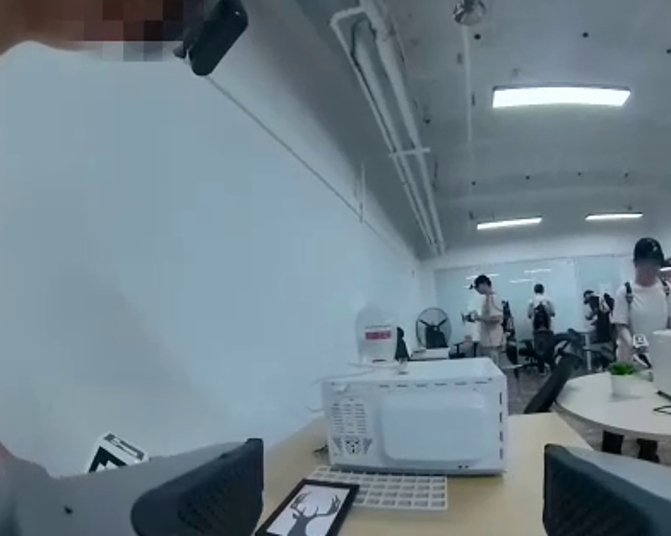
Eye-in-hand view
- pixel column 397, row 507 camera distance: 0.4 meters
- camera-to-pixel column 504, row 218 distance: 4.7 meters
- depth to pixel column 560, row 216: 4.2 meters
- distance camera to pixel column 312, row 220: 1.6 meters
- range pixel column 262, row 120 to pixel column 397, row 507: 1.6 meters
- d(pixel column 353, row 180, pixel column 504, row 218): 4.0 meters
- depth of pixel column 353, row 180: 2.4 meters
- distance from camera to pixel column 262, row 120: 1.3 meters
